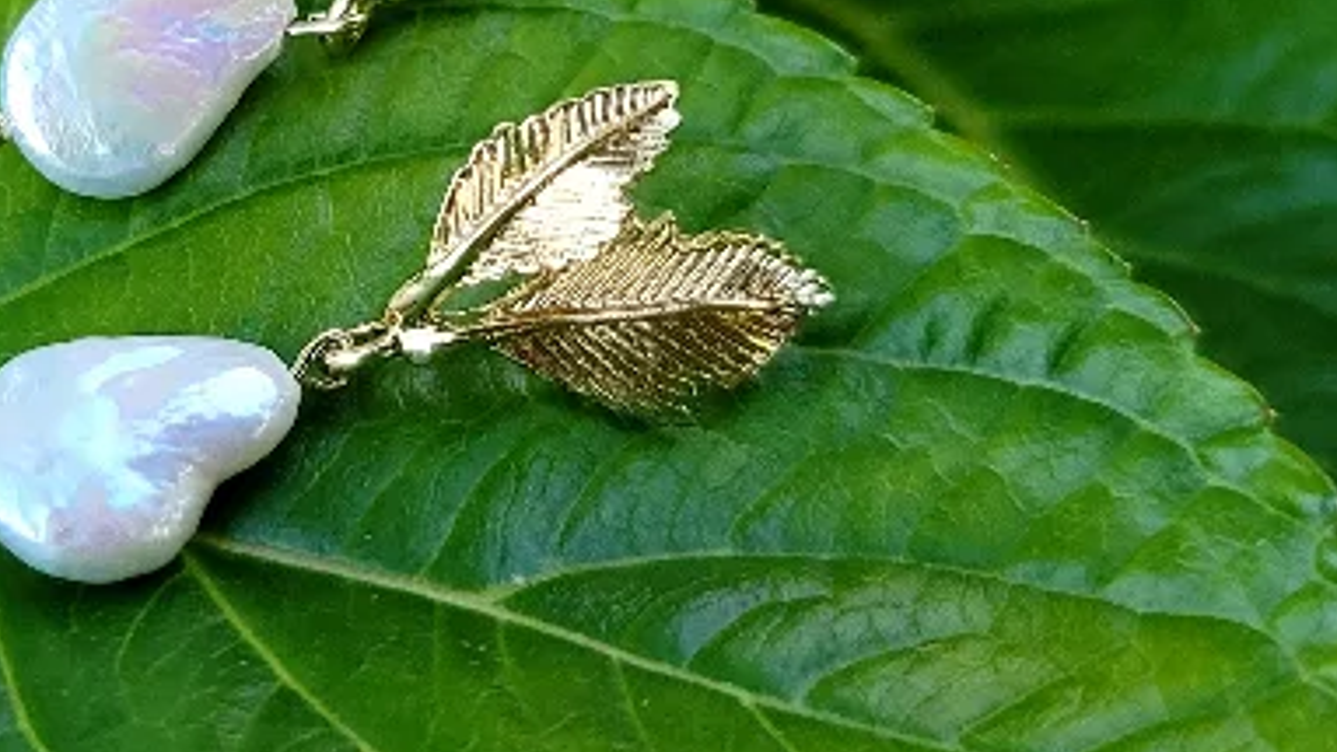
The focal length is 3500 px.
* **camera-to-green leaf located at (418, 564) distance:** 16.3 centimetres
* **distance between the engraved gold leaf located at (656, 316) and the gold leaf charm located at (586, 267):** 0.5 centimetres
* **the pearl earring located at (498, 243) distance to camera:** 16.9 centimetres
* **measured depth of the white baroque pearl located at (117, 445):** 16.0 centimetres
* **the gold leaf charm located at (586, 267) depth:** 16.6 centimetres
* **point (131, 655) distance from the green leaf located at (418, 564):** 1.4 centimetres
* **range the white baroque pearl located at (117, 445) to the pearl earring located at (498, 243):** 2.2 centimetres
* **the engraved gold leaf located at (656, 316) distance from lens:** 16.4 centimetres
